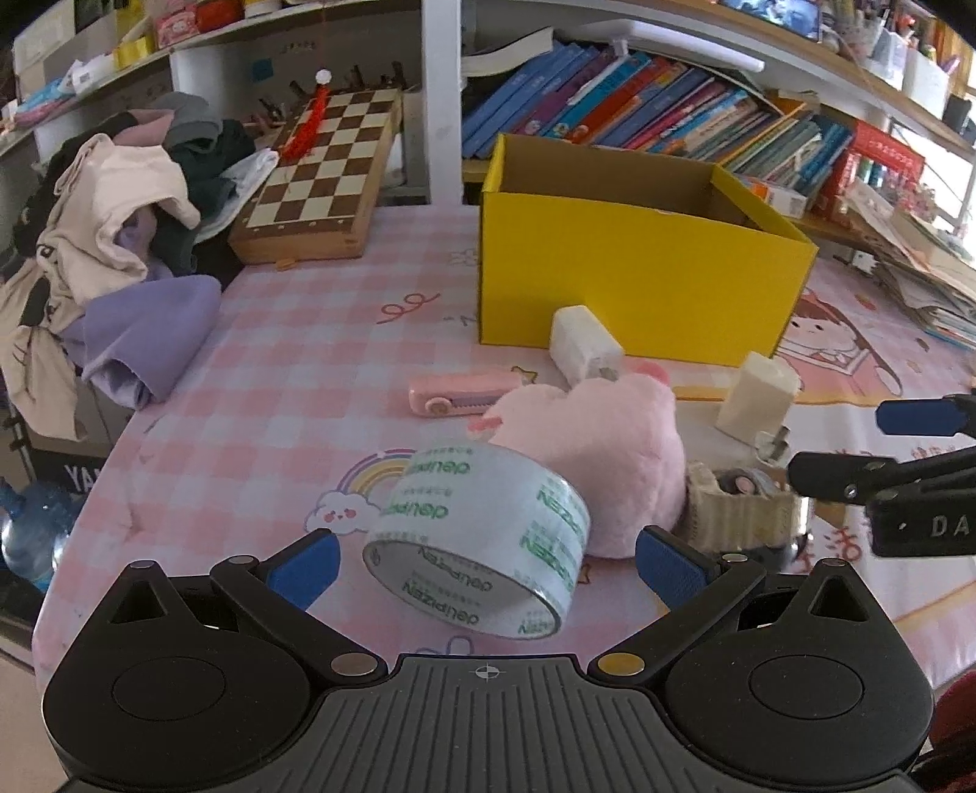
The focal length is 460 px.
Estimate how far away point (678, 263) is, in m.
0.27
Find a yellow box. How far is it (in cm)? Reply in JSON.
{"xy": [693, 271], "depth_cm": 27.5}
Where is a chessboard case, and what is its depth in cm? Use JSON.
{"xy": [313, 207], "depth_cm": 40.7}
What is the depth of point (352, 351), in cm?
33.1
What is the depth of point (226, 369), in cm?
31.6
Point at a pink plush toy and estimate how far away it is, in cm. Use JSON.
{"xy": [608, 436], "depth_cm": 17.8}
